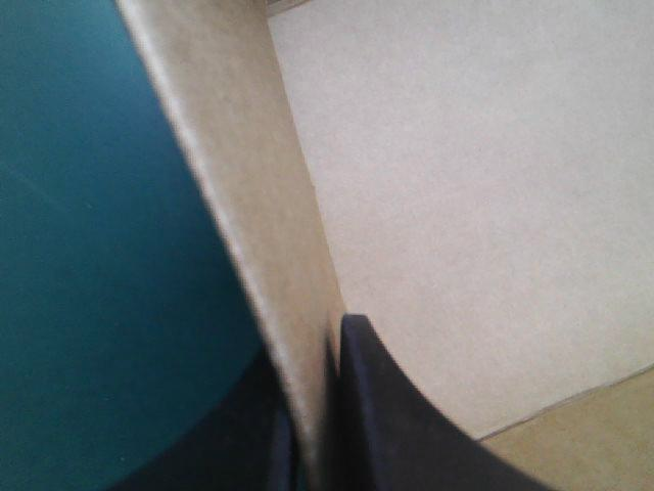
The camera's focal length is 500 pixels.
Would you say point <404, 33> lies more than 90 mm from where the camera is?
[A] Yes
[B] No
[A]

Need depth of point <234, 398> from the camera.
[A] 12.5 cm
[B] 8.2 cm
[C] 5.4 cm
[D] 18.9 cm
[B]

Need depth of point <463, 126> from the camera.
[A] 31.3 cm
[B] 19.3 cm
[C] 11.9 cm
[B]

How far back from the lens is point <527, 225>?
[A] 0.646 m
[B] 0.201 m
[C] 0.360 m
[B]

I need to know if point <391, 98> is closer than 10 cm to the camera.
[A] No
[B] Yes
[A]

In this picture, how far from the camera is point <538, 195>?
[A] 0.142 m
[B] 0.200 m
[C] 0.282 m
[B]

